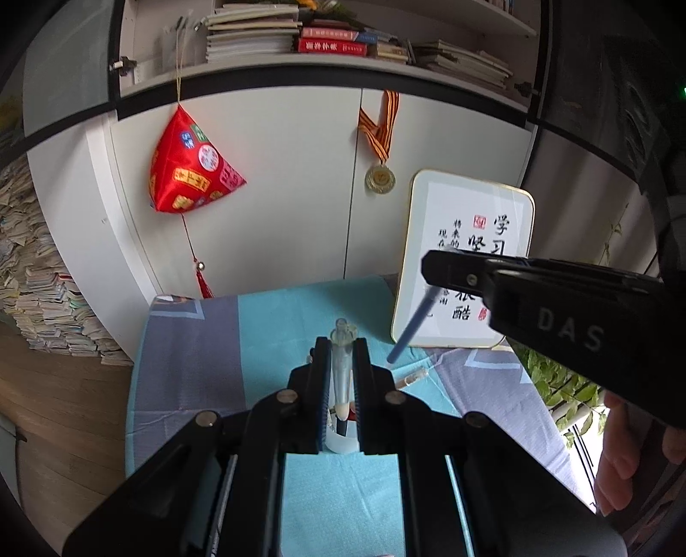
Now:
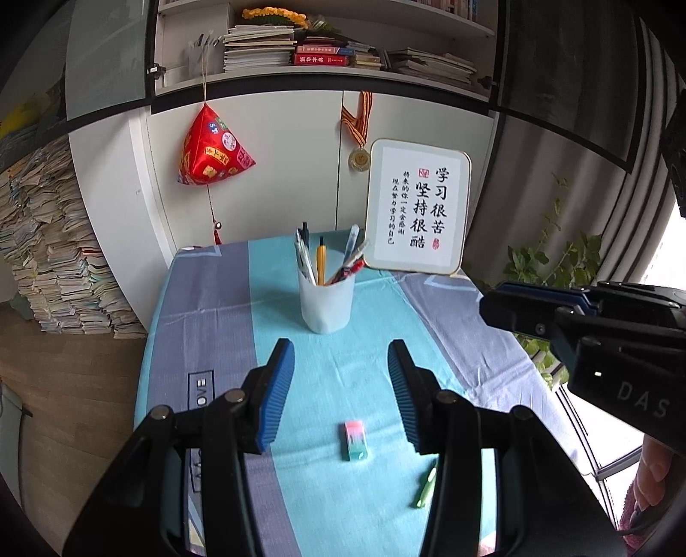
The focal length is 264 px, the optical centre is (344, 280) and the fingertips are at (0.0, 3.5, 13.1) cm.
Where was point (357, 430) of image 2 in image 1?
out of view
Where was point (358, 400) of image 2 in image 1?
[388, 532]
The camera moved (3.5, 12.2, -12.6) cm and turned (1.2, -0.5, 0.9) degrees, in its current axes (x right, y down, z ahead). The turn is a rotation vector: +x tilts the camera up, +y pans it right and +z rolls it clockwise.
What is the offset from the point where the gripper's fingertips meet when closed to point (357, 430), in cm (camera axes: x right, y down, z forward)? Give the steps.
In image 1: out of view, so can't triangulate
Depth ≈ 25.7 cm
Right of the camera ≈ 1.4 cm
Down from the camera ≈ 16.6 cm
Offset = (right, down, depth) − fingertips = (1.4, 16.6, 25.7) − (0.0, 3.5, 13.1) = (1.4, 13.1, 12.6) cm
Between the fingers? no
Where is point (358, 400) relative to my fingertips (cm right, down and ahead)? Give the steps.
In image 1: (388, 532)
Lens distortion: too large to triangulate
Depth ≈ 29.6 cm
Right of the camera ≈ 1.6 cm
Down from the camera ≈ 14.6 cm
Offset = (right, down, depth) − fingertips = (1.6, 14.6, 29.6) − (0.0, 3.5, 13.1) = (1.6, 11.1, 16.5) cm
Between the fingers? no
